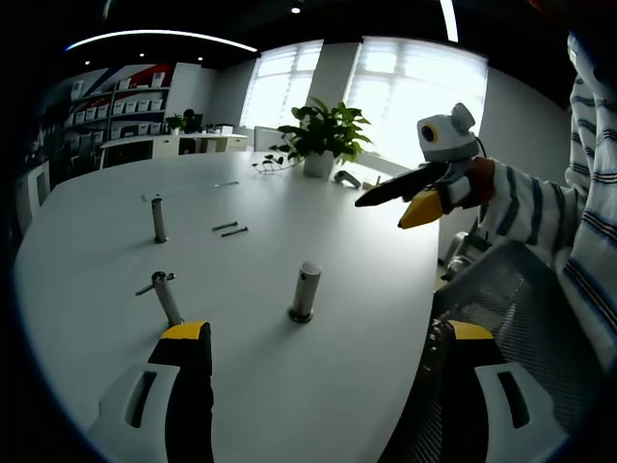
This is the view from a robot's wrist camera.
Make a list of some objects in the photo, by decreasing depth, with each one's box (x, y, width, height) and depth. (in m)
- green potted plant: [165, 114, 21, 21]; 2.097 m
- green potted plant: [270, 98, 102, 81]; 0.766 m
- metal cylindrical pin: [151, 198, 18, 46]; 0.213 m
- metal cylindrical pin: [288, 261, 34, 62]; 0.196 m
- metal cylindrical pin: [151, 271, 32, 55]; 0.115 m

